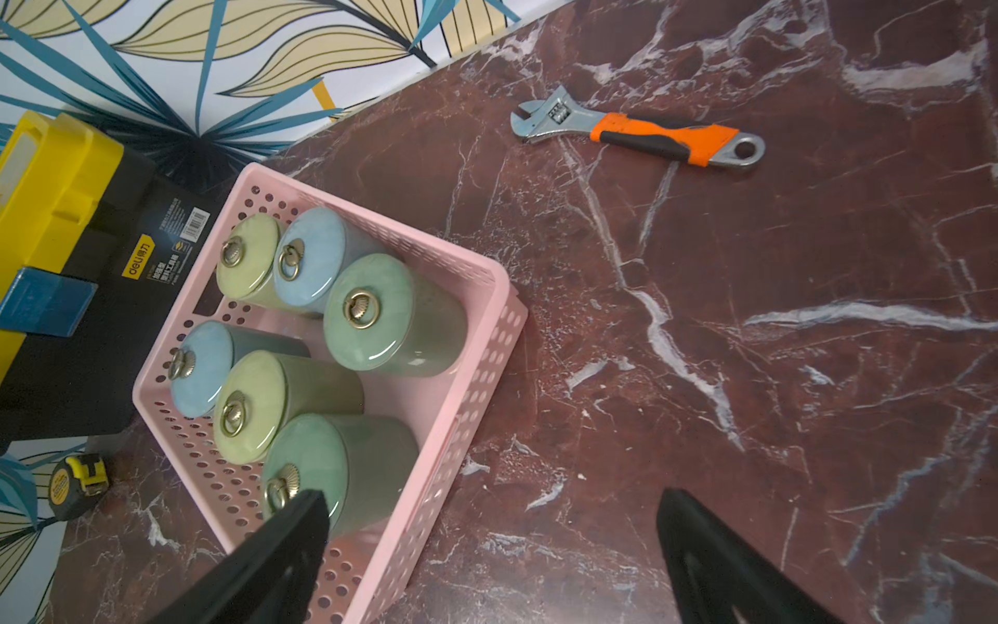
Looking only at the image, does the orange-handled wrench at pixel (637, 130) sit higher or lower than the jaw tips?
higher
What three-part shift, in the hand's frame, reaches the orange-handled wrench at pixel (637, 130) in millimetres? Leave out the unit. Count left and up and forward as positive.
-113, +81, +243
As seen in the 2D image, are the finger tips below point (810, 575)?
no
